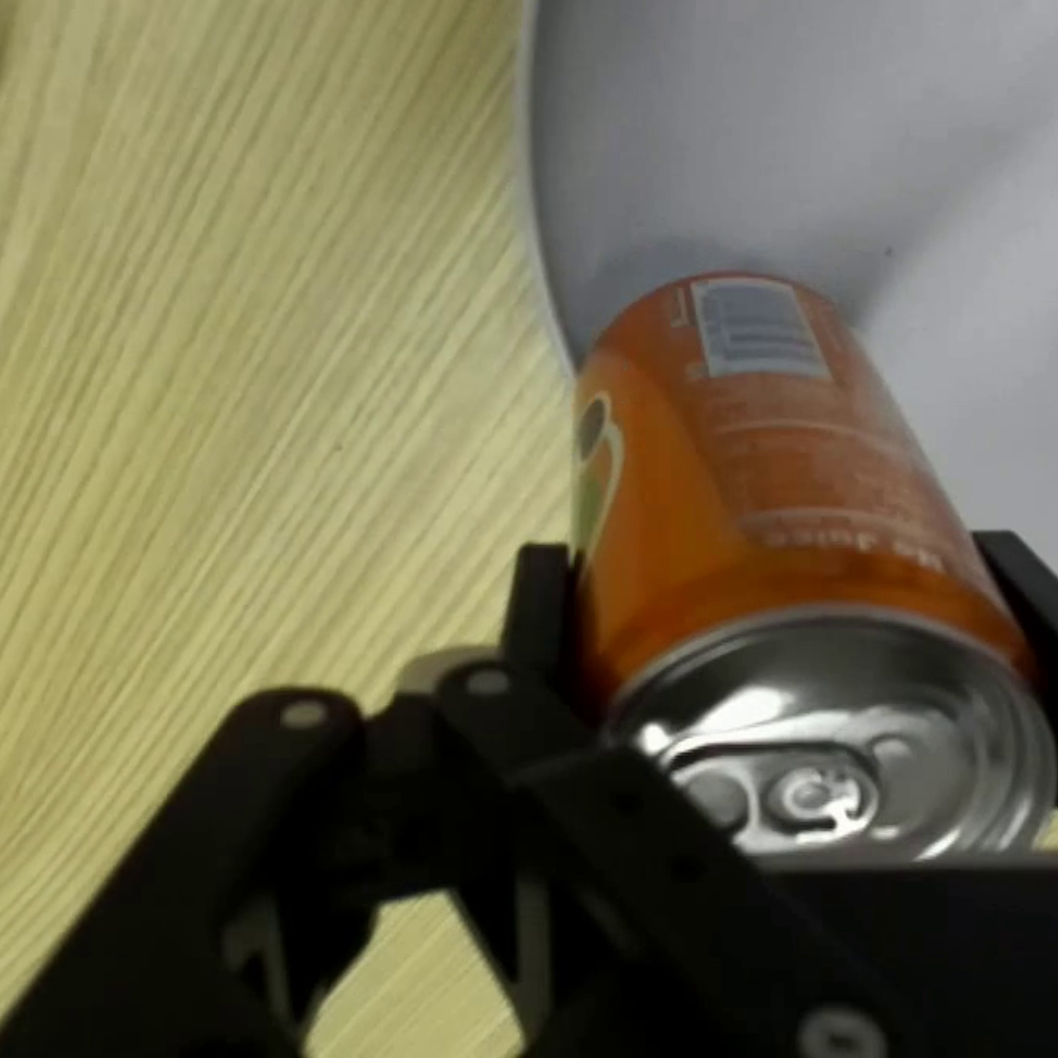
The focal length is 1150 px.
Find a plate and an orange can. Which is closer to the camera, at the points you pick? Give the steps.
Plate: pixel (981, 123), depth ≈ 21.4 cm
Orange can: pixel (806, 666), depth ≈ 12.7 cm
Depths: 12.7 < 21.4
Closer to the camera: orange can
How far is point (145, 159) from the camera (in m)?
0.23
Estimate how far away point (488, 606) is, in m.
0.28
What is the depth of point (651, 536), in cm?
14.4
